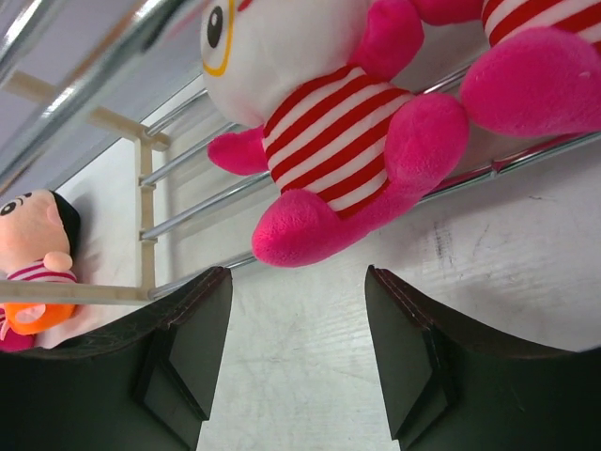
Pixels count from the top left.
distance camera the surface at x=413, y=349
About 3.5in.
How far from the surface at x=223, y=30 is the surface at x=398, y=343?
About 7.0in.
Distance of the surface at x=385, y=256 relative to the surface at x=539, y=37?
About 5.7in.
